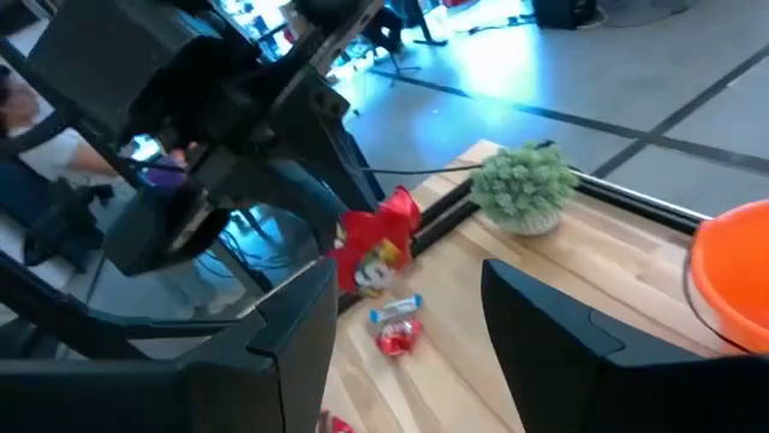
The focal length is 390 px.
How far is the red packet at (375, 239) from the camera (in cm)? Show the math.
True span ≈ 3.1 cm
Edges: (361, 211), (393, 276)
Span in pixels = √((393 - 361)² + (276 - 211)²) = 72 px
Distance = focal length × true span / span in pixels = 390 × 3.1 / 72 = 16.8 cm
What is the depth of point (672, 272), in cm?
48.4
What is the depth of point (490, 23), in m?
4.063
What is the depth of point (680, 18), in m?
2.555
